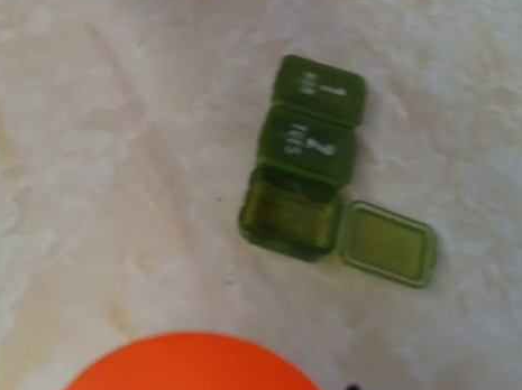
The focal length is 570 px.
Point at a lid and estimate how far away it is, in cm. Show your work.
Pixel: (331, 93)
Edge pixels: (276, 76), (364, 104)
Size in pixels = sqrt((364 - 276)^2 + (104 - 76)^2) = 92 px
True size: about 4.1 cm
Depth = focal length * true size / size in pixels = 570 * 4.1 / 92 = 25.4 cm
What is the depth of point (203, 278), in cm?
23.1
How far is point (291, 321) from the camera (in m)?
0.225
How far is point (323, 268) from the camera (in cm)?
23.6
